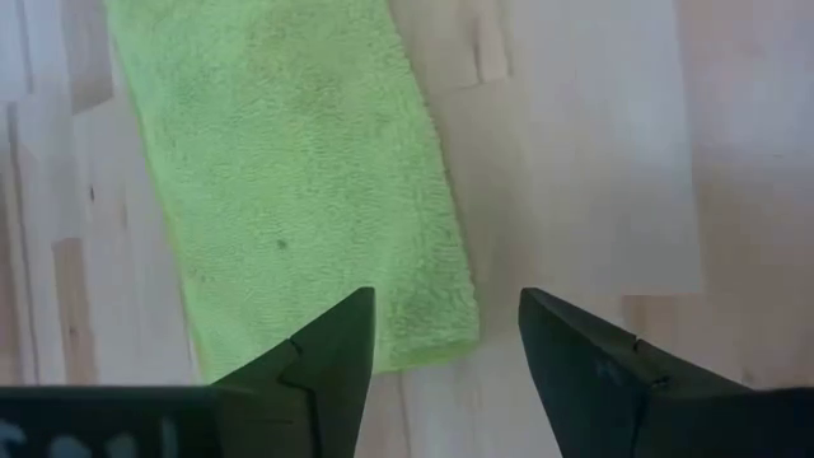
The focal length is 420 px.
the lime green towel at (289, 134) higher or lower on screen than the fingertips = higher
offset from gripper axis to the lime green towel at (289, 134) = 6 cm left and 3 cm up
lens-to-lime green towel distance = 17 cm
